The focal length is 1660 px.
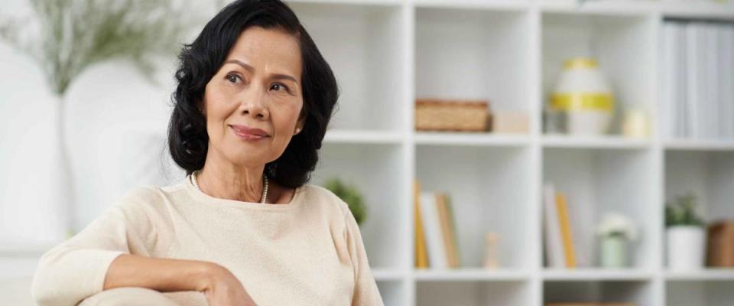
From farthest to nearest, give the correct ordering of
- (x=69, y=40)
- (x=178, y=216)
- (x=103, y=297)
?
(x=69, y=40) > (x=178, y=216) > (x=103, y=297)

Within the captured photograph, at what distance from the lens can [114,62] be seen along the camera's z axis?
18.0 ft

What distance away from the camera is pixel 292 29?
276cm

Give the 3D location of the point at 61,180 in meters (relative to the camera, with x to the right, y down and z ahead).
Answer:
(-0.97, 0.09, 5.26)

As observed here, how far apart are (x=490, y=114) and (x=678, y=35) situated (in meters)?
0.71

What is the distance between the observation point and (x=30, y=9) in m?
5.42

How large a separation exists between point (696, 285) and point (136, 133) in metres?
2.25

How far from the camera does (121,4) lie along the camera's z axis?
5.44m

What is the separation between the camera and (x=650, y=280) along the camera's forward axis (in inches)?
224

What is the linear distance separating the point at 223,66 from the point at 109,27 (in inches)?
109

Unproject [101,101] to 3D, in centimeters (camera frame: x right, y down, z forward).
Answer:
(-88, -17, 546)

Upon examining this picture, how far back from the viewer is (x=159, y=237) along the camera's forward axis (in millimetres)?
2567

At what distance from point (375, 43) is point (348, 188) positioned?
646mm

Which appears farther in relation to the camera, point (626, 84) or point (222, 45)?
point (626, 84)

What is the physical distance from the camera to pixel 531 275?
5.53 m

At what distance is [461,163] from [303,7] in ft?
3.03

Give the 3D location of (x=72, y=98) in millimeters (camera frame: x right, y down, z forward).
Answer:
(-969, -180, 5446)

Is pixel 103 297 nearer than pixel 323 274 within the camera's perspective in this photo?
Yes

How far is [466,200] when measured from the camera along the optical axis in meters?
6.03

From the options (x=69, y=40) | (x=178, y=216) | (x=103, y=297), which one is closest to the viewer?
(x=103, y=297)

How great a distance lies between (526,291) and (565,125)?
647mm

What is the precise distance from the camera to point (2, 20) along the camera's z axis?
5.39 meters

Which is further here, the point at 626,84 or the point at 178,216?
the point at 626,84
